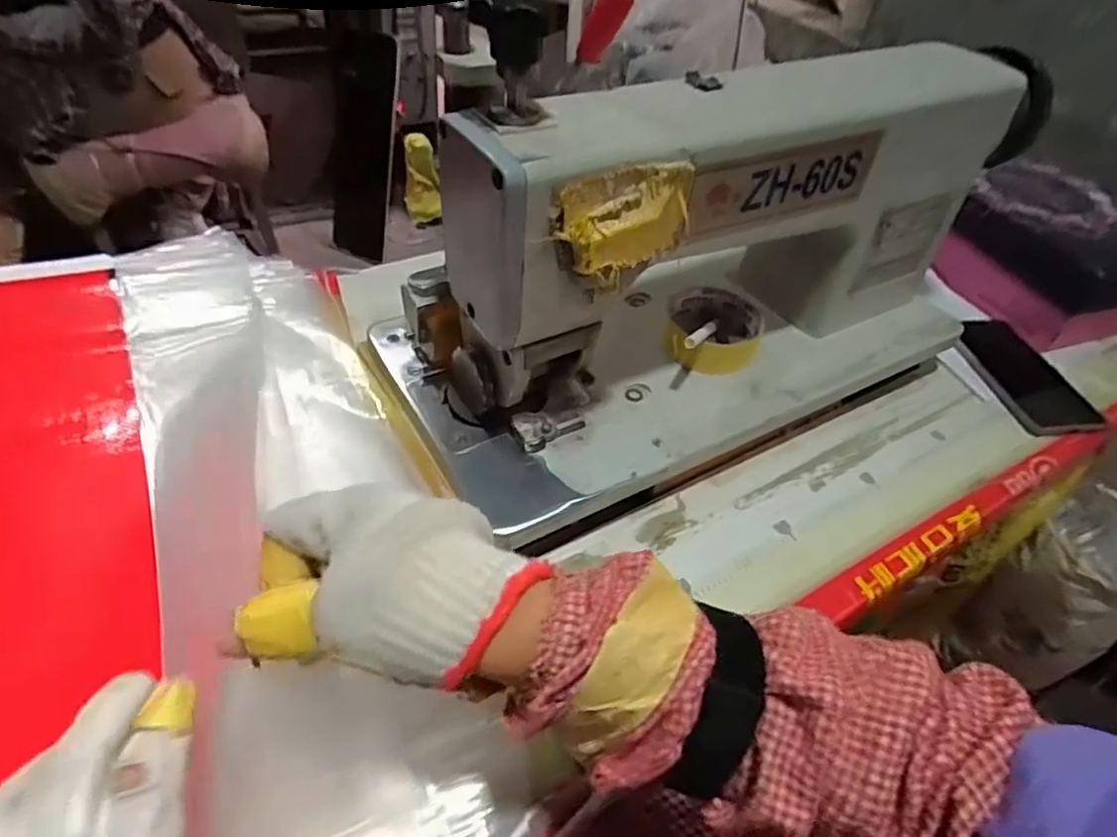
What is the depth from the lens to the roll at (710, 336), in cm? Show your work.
Opposite edges: (667, 332), (763, 332)
Physical size across the view ≈ 8.1 cm
Size in pixels = 763 - 667 = 96 px
Focal length ≈ 650 px
Distance = focal length · physical size / size in pixels = 650 · 8.1 / 96 = 54.8 cm
